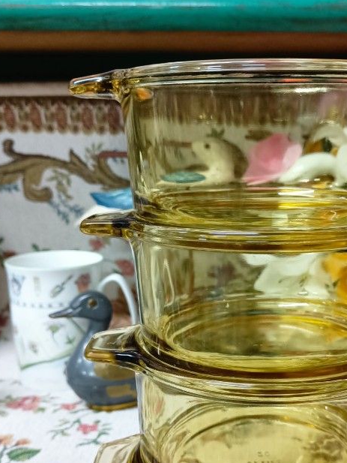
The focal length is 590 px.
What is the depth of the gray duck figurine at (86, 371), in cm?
62.1
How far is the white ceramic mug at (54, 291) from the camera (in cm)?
67.3
